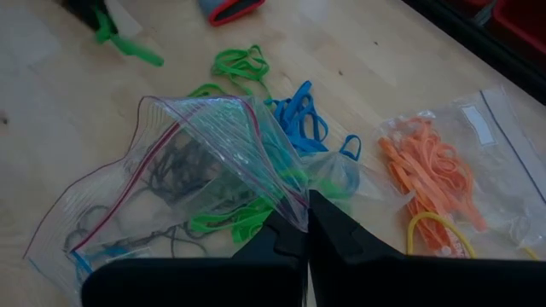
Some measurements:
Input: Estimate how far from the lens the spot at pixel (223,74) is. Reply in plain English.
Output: In camera coordinates, the spot at pixel (223,74) has a depth of 12.7 in.
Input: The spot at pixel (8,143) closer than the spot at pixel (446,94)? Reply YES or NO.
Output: YES
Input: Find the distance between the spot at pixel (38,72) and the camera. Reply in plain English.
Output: The camera is separated from the spot at pixel (38,72) by 12.1 in.
